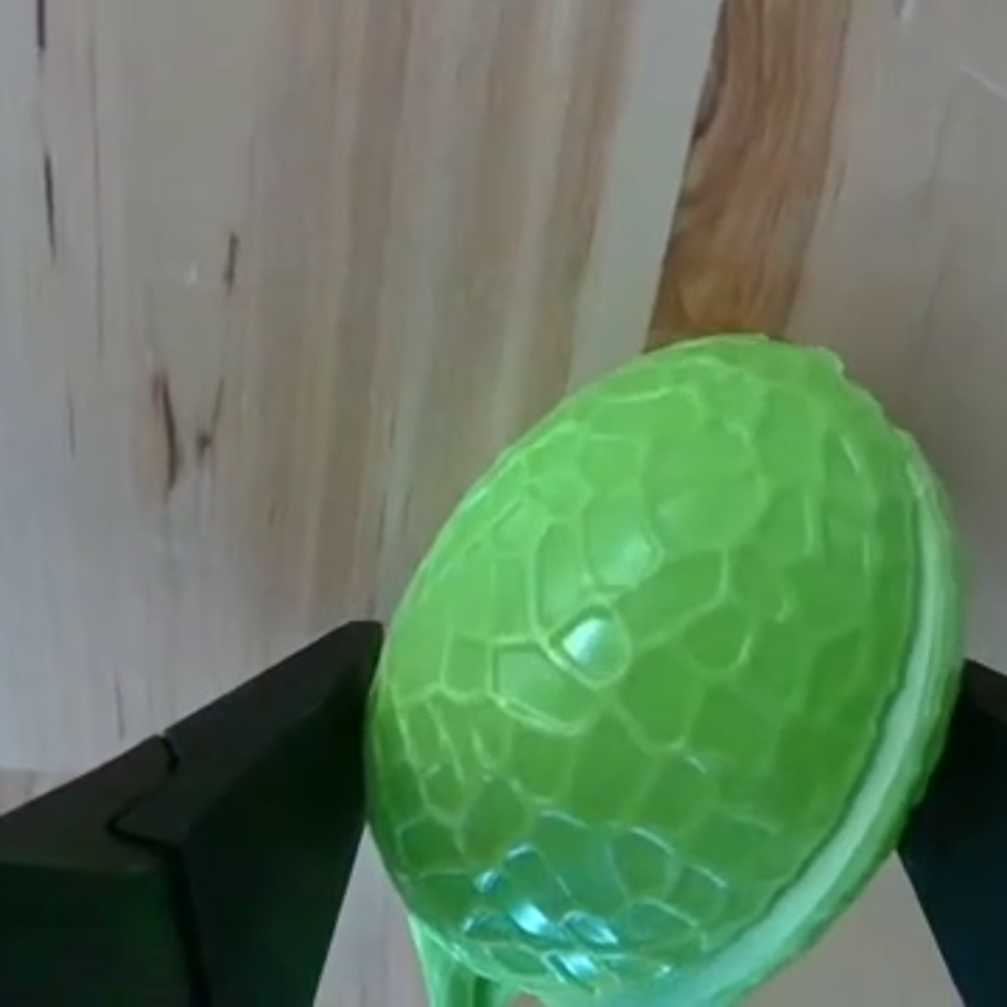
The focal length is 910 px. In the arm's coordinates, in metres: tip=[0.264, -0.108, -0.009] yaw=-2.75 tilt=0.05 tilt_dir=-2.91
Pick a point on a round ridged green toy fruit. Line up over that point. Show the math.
Round ridged green toy fruit: at (669, 675)
Where the gripper would land: (639, 669)
Offset right in the picture ≈ -0.003 m
Offset up in the picture ≈ 0.020 m
Picture right, in the arm's axes = (cos(yaw), sin(yaw)) = (cos(-2.75), sin(-2.75)) = (-0.924, -0.382)
Picture up, in the arm's axes = (-sin(yaw), cos(yaw)) = (0.382, -0.924)
Move = offset right × picture right + offset up × picture up = -0.003 × (-0.924, -0.382) + 0.020 × (0.382, -0.924) = (0.010, -0.017) m
Target = tip + move = (0.264, -0.108) + (0.010, -0.017) = (0.274, -0.125) m
Distance to move = √(0.010² + (-0.017)²) = 0.01972 m
Lined up to begin with (within 0.02 m)? 0.01972 < 0.02, so yes
